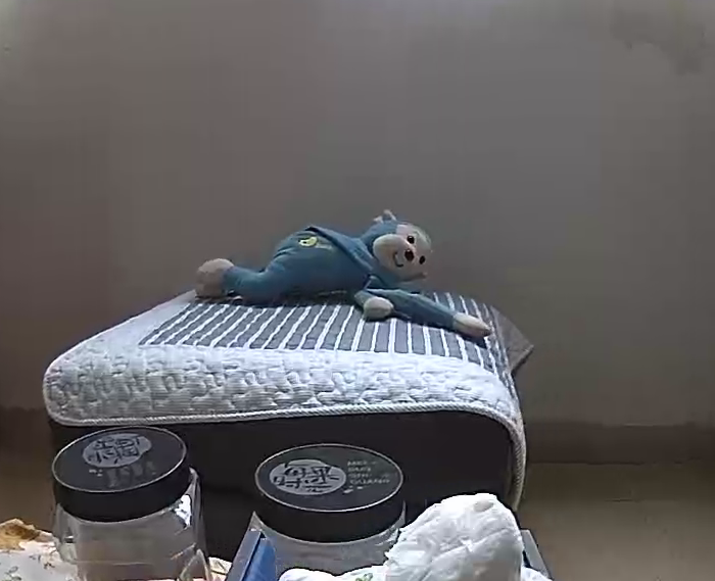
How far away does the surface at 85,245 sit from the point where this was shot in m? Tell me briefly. Estimated at 1.2 m.
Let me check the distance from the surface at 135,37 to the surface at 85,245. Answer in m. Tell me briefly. Close to 0.4 m.
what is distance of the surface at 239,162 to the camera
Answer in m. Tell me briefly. I'd say 1.2 m.
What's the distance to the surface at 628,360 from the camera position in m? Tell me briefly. That's 1.2 m.
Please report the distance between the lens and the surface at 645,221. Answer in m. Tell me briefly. About 1.2 m.
